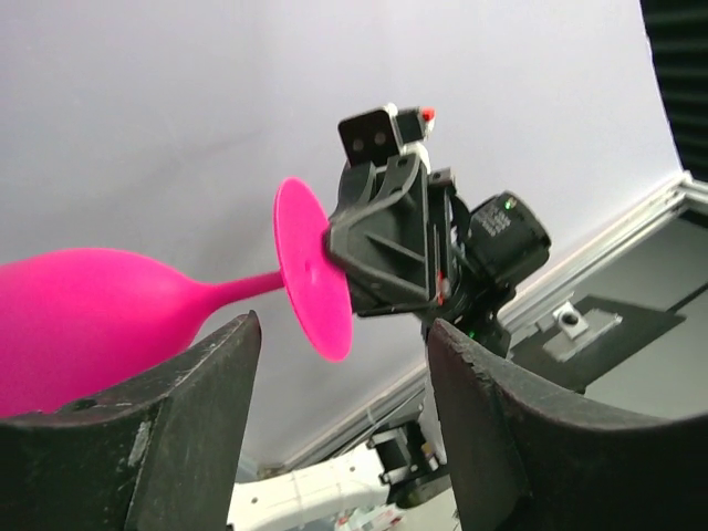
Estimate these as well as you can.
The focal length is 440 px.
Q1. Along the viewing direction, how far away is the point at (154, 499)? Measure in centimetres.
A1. 6.9 centimetres

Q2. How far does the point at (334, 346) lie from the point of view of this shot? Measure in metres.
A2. 0.161 metres

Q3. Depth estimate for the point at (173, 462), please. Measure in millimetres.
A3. 76 millimetres

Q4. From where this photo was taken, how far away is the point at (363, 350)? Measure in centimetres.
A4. 74.8 centimetres

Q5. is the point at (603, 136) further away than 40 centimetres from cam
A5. yes

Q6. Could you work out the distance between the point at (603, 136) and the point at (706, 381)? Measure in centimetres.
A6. 199.9 centimetres

